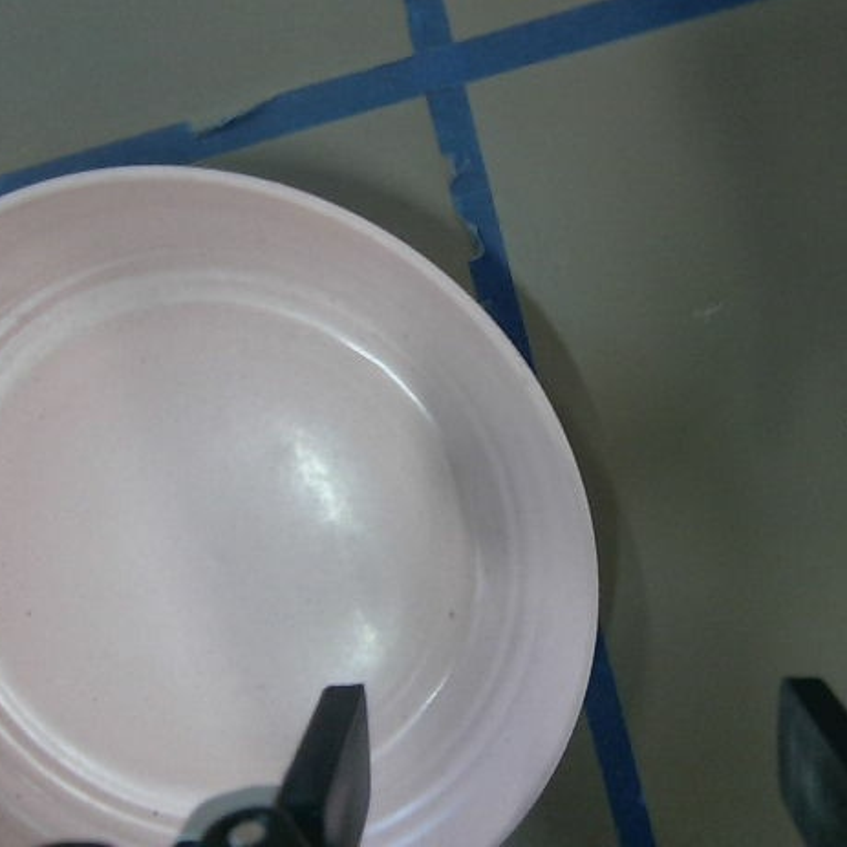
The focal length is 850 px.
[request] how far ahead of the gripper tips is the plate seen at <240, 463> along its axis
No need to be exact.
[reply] approx. 0.07 meters
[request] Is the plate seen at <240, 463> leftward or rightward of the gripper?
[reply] left
